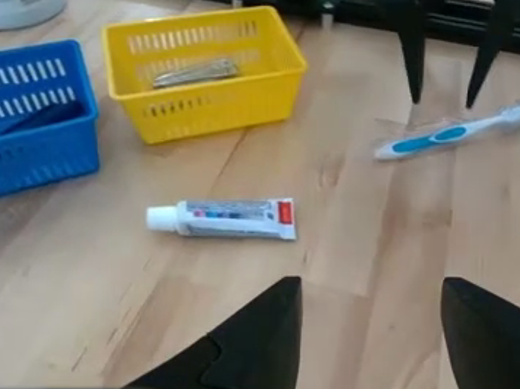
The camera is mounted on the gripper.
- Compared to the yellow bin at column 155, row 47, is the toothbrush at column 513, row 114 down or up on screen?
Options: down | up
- down
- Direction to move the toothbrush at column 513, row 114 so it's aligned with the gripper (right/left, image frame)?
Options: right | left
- left
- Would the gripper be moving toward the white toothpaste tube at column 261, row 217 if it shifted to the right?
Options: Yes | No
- No
